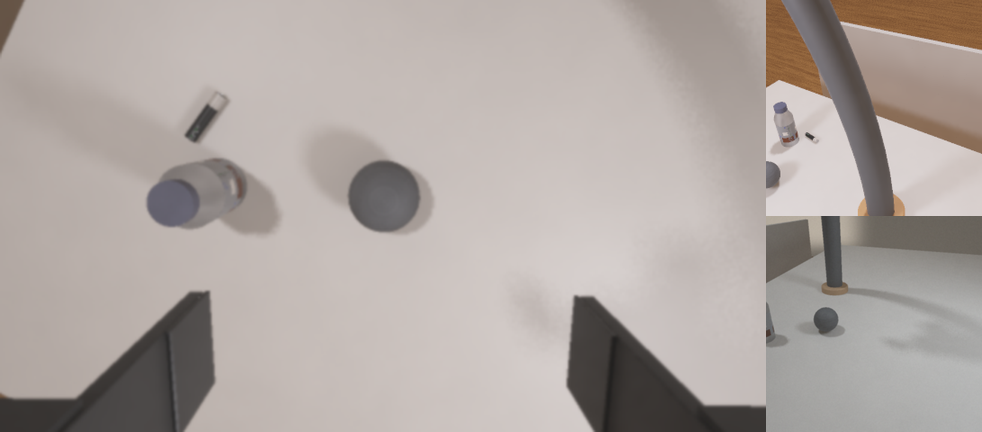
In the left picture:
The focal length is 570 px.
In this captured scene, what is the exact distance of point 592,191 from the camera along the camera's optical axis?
47.9cm

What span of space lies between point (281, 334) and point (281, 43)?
0.24 meters

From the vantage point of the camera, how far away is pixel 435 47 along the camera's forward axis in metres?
0.46

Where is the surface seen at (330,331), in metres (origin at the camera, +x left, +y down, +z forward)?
(0.046, 0.101, 0.500)

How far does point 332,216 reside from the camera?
48.4cm

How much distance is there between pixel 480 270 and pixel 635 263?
0.14 meters

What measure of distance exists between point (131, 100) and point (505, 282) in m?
0.34

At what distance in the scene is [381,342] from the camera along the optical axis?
1.645ft

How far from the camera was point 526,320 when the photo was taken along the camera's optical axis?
0.50 m

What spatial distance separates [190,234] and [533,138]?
0.30m

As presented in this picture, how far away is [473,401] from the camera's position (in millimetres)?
510

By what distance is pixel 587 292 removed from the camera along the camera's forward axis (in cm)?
49.3

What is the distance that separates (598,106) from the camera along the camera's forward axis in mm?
468

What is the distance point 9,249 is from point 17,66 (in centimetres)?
15.1

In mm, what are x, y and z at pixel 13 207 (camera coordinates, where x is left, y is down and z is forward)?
(305, -7, 485)

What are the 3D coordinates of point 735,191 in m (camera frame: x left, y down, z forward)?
(-0.297, -0.020, 0.478)

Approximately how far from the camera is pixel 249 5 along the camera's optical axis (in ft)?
1.50
